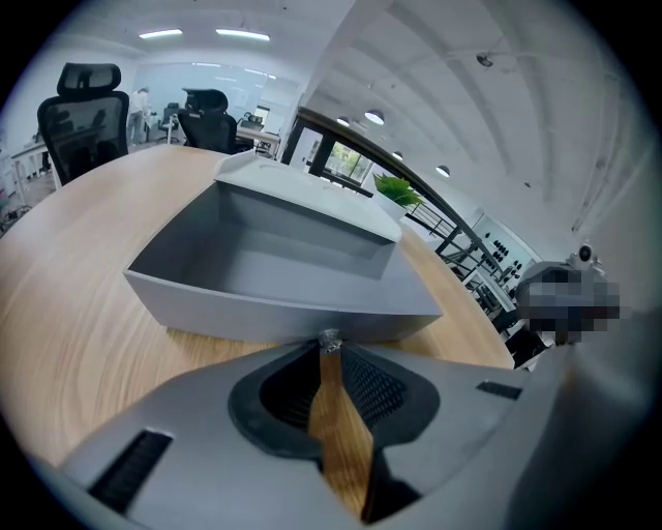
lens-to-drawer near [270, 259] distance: 0.171 metres
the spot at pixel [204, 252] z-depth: 0.139 metres
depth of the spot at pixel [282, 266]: 0.173 metres
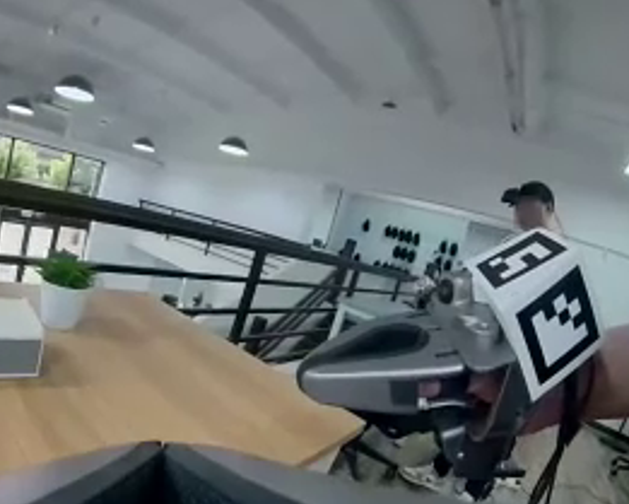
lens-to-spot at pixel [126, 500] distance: 0.074 metres
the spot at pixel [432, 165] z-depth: 6.796 metres
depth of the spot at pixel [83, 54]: 4.665 metres
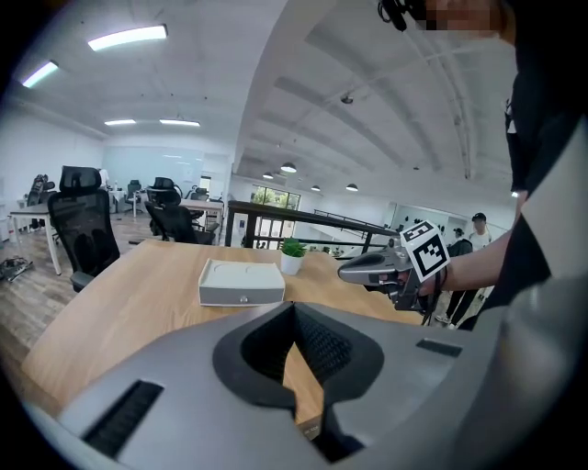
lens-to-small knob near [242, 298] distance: 0.364 metres
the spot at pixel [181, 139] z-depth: 3.441 metres
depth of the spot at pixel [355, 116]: 2.865 metres
